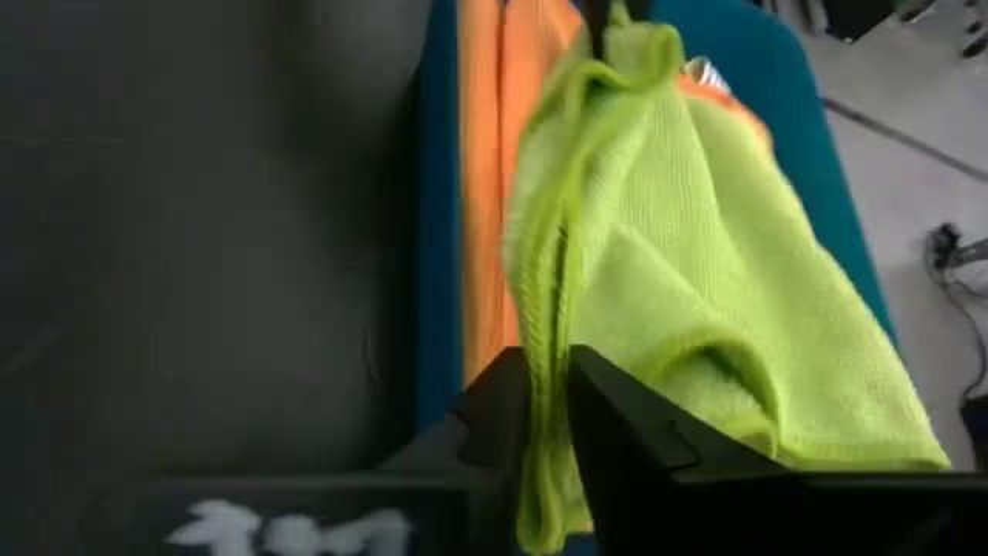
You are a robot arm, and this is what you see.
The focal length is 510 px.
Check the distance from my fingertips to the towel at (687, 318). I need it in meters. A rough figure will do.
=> ~0.04 m.
